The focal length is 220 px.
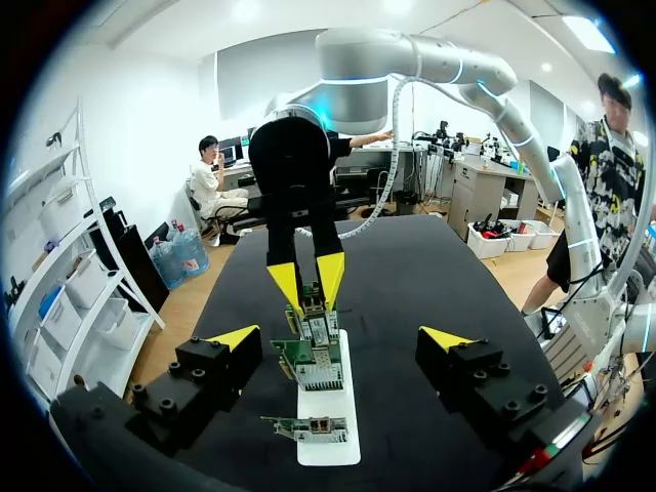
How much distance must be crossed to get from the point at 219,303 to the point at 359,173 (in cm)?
250.9

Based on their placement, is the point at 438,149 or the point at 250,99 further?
the point at 250,99

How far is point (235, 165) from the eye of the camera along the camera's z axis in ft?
7.574

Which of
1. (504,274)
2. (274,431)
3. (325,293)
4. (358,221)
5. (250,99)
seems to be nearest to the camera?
(325,293)

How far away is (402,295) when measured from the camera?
0.421 meters

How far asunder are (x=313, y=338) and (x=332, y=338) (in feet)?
0.059

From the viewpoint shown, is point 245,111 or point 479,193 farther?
point 245,111

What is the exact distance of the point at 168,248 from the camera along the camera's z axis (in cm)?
146.1

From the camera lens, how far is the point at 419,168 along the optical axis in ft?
8.021

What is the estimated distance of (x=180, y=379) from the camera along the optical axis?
0.048m

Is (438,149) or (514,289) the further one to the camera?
(438,149)

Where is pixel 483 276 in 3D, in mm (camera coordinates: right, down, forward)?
(353, 62, 435)

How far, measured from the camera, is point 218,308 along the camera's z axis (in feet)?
1.363

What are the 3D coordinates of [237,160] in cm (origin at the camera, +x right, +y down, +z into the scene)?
(-136.1, -122.6, 251.5)

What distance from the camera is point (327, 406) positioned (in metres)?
0.245

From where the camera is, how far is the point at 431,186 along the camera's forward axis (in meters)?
2.569

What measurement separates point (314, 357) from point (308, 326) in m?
0.043

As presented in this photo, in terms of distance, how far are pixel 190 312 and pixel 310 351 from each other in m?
1.621

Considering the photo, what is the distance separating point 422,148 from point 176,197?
299.5 cm

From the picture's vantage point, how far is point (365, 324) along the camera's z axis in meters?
0.373

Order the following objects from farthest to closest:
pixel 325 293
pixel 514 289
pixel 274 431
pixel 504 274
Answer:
pixel 504 274 → pixel 514 289 → pixel 274 431 → pixel 325 293

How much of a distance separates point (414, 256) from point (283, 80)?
284.3cm

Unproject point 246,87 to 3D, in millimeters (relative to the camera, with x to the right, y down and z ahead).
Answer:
(-1216, -2176, 2070)
